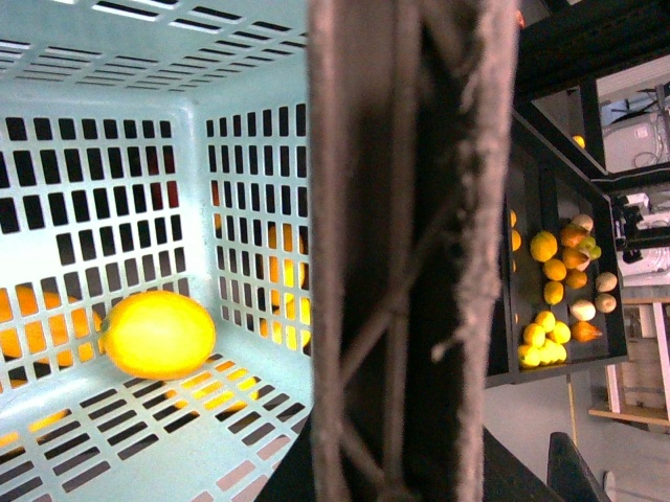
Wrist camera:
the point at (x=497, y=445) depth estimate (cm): 6
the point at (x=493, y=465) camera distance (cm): 6
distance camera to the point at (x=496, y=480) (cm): 6
